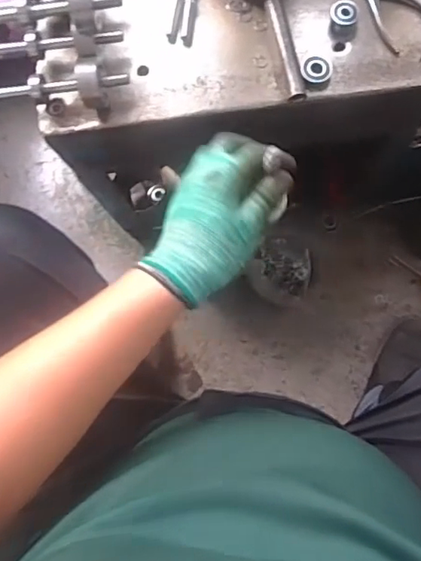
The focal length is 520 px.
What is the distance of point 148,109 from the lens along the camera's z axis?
54.9 centimetres

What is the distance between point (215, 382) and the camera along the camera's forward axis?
939 mm

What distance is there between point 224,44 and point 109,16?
140mm

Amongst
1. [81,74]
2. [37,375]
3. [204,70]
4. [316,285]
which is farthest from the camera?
[316,285]

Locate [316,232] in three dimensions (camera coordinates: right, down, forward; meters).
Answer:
(0.199, -0.092, 0.944)

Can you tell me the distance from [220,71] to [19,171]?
60.5 cm

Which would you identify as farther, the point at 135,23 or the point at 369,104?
the point at 369,104

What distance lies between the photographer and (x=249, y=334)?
37.27 inches

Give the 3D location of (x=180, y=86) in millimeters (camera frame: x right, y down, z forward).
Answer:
(-33, -216, 552)

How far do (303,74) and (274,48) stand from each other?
0.05 meters

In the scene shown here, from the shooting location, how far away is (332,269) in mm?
942

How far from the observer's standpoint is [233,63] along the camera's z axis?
555 mm

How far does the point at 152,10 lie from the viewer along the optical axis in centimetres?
57.2

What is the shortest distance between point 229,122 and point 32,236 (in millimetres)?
506

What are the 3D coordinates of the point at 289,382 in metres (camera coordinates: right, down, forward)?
(0.141, 0.174, 0.931)

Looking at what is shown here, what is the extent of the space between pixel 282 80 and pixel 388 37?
0.444 ft

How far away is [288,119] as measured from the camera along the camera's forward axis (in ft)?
2.95

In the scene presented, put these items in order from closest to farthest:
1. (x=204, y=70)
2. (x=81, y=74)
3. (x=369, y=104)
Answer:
(x=81, y=74)
(x=204, y=70)
(x=369, y=104)

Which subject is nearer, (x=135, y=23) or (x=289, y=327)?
(x=135, y=23)

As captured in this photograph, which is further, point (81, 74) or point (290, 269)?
point (290, 269)

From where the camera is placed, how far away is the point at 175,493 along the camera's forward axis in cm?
40.2

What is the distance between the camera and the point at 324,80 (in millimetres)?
533

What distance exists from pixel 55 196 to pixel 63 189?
2.2cm
